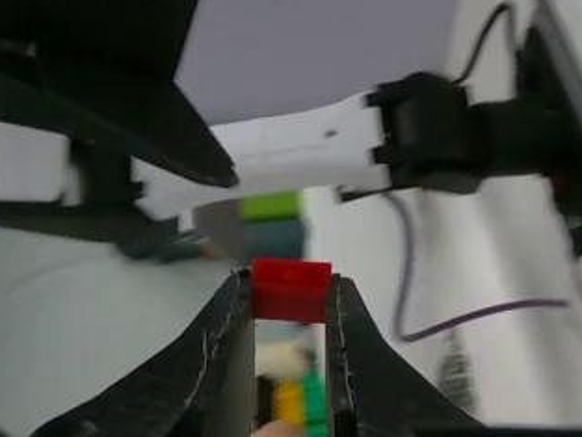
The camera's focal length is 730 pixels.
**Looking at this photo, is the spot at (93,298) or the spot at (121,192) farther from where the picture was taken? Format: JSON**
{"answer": "spot at (93,298)"}

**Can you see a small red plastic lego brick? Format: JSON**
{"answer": true}

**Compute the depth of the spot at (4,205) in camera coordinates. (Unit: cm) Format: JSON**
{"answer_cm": 54.0}

